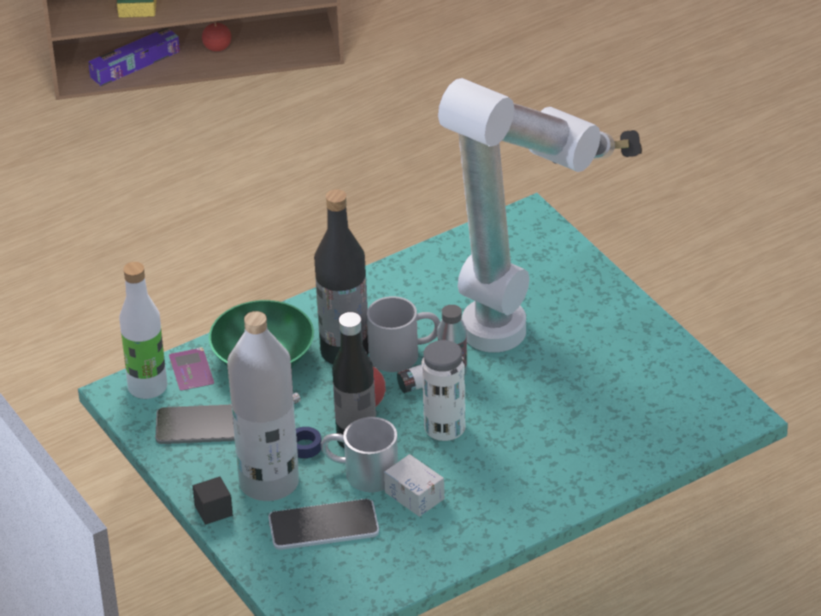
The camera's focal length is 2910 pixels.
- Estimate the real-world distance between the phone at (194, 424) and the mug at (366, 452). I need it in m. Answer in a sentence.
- The direct distance between the phone at (194, 424) and the mug at (366, 452) works out to 0.30 meters.
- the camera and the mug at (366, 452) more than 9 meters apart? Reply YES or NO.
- NO
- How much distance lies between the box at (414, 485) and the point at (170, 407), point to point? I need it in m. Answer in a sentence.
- The direct distance between the box at (414, 485) and the point at (170, 407) works out to 0.42 meters.
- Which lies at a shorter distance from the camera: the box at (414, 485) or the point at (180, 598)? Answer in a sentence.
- Comparing the box at (414, 485) with the point at (180, 598), the nearer to the camera is the box at (414, 485).
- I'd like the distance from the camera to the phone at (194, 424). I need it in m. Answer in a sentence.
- Along the camera's viewing axis, the phone at (194, 424) is 4.31 meters out.
